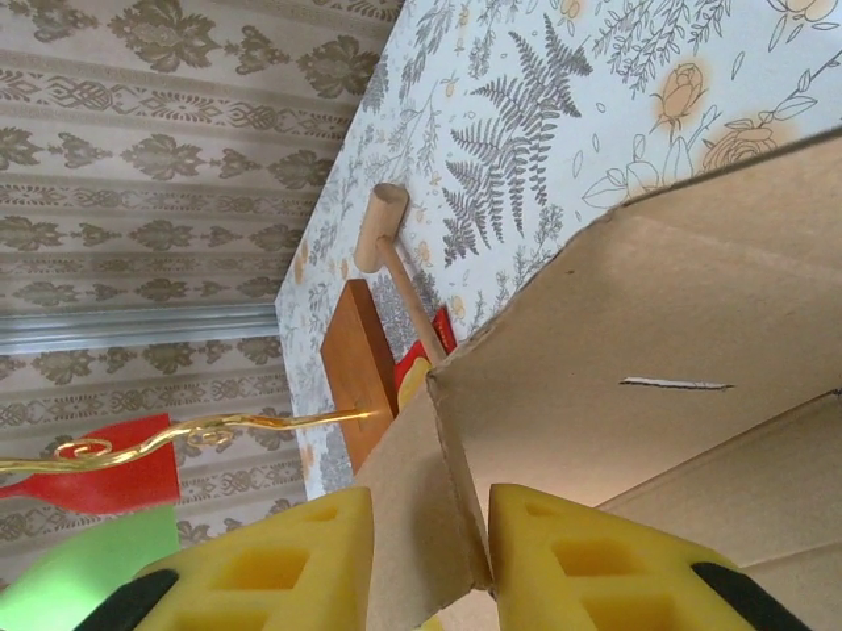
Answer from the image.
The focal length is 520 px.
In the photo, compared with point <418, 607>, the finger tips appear higher.
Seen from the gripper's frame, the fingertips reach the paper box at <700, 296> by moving 5.2 centimeters right, 3.4 centimeters up and 2.0 centimeters forward.
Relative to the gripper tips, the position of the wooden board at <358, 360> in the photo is higher.
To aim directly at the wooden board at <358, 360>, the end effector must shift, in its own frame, down.
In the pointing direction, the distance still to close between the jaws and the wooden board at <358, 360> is 32.8 centimeters.
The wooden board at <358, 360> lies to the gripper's left.
